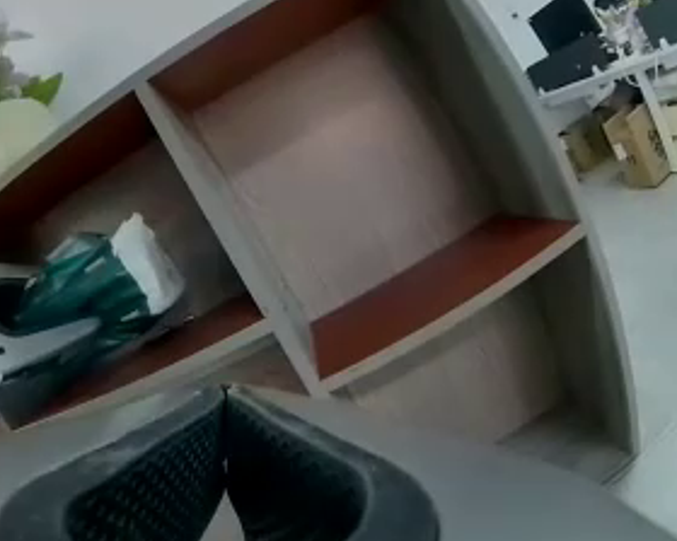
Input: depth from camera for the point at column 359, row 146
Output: Measured from the camera, the point at column 359, row 146 is 37.9 cm away.
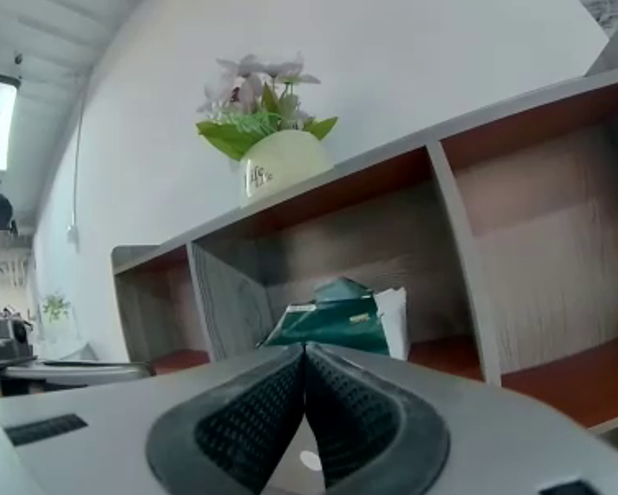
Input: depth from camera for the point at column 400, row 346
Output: Measured from the camera, the point at column 400, row 346 is 22.6 cm away.
